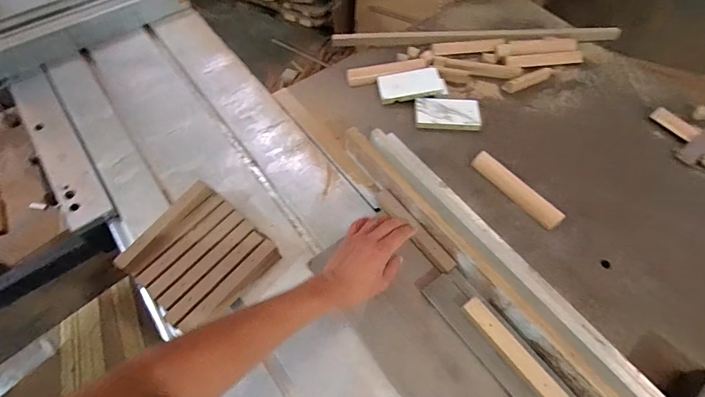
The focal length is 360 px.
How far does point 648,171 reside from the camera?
2.278 feet

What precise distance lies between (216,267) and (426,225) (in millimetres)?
337

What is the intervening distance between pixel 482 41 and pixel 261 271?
710 millimetres

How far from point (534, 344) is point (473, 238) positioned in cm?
16.9

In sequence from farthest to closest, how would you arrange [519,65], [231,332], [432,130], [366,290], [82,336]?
1. [82,336]
2. [519,65]
3. [432,130]
4. [366,290]
5. [231,332]

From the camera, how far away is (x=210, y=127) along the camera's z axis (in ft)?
2.383

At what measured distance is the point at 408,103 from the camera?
757 mm

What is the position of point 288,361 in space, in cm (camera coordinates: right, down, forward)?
(-9.2, 23.5, 51.8)

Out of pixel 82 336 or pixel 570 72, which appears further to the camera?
pixel 82 336

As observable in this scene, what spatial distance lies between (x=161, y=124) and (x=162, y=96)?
0.083 metres

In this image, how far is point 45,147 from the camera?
26.67 inches

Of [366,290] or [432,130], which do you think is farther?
[432,130]

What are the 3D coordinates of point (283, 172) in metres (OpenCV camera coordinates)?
(-0.129, -0.048, 0.674)

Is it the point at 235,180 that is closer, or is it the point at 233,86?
the point at 235,180

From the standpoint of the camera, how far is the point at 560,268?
596 mm

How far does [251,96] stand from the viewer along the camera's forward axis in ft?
2.493

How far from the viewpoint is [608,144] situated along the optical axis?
2.375ft

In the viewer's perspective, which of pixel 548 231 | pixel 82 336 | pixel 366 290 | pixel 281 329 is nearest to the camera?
pixel 281 329

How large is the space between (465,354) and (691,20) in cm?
230.9

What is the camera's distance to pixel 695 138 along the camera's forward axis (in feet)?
2.310

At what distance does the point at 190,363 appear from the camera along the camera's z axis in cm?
32.7

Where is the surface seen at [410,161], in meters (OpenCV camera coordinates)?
(0.097, -0.061, 0.600)

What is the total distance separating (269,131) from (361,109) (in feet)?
0.631
